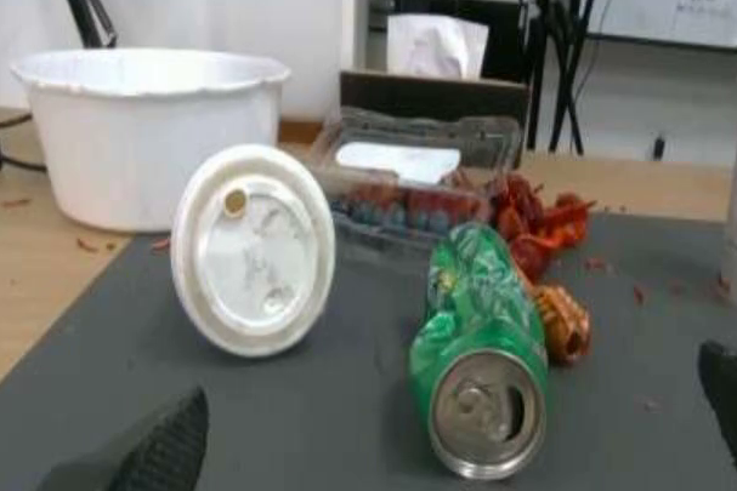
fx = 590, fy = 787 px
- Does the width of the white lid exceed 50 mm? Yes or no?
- Yes
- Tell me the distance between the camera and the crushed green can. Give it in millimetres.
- 262 mm
